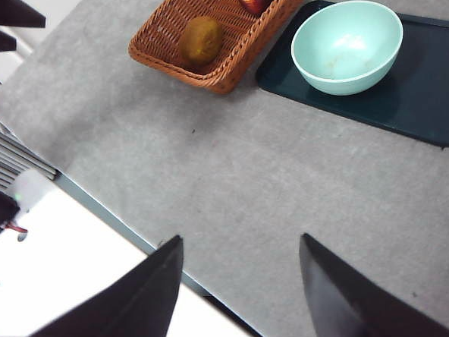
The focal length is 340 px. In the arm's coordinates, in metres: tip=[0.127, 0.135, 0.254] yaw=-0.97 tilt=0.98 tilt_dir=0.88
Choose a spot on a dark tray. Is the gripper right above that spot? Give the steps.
Dark tray: at (438, 96)
Spot straight below the gripper: (336, 324)
Offset right in the picture ≈ 0.140 m
Offset up in the picture ≈ 0.220 m
Picture right, in the arm's axes = (cos(yaw), sin(yaw)) = (cos(-0.97), sin(-0.97)) = (0.565, -0.825)
Picture up, in the arm's axes = (-sin(yaw), cos(yaw)) = (0.825, 0.565)
Move = offset right × picture right + offset up × picture up = 0.140 × (0.565, -0.825) + 0.220 × (0.825, 0.565) = (0.261, 0.009) m
Target = tip + move = (0.127, 0.135) + (0.261, 0.009) = (0.388, 0.144) m
Distance to move = √(0.261² + 0.009²) = 0.261 m
Lined up (within 0.02 m)? 0.261 ≥ 0.02, so no
